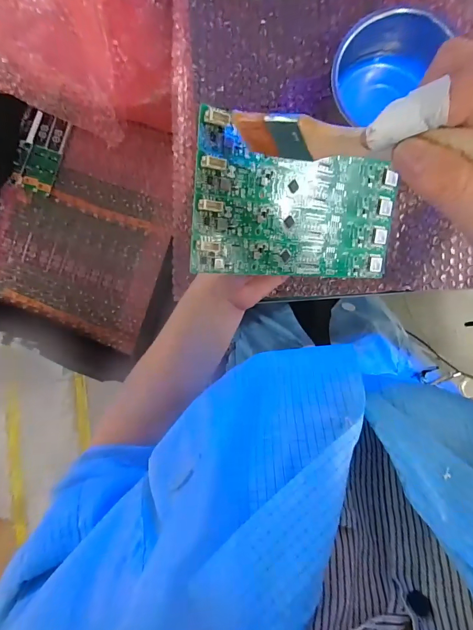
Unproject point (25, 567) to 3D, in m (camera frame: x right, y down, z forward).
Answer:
(-0.136, 0.163, 0.225)

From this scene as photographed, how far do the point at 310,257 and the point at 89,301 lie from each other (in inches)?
19.09

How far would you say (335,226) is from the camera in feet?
0.985

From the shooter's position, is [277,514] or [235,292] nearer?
[277,514]

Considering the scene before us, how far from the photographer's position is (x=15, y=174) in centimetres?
64.3

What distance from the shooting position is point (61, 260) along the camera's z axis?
0.656 m

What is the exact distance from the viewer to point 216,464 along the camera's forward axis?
0.218 meters

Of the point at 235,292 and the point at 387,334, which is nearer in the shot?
the point at 235,292

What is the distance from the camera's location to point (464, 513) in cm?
16.6

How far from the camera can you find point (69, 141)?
0.634m

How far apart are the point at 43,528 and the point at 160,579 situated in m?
0.100

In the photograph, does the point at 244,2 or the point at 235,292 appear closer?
the point at 235,292

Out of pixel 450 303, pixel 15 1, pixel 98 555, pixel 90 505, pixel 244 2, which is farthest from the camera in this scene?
pixel 450 303

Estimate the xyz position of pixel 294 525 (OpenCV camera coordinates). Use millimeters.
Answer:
(29, 106, 176)

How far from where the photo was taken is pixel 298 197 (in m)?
0.271

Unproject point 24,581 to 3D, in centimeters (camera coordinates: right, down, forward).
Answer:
(-13.5, 17.0, 22.3)

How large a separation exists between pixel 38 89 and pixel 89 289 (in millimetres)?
312

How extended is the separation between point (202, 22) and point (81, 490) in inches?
19.81

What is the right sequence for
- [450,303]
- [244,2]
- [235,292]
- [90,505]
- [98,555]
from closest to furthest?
[98,555], [90,505], [235,292], [244,2], [450,303]

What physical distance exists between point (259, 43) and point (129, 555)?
504 millimetres

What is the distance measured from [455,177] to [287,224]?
136mm

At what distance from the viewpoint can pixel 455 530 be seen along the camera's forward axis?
0.522 feet

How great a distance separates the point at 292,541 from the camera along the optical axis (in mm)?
173
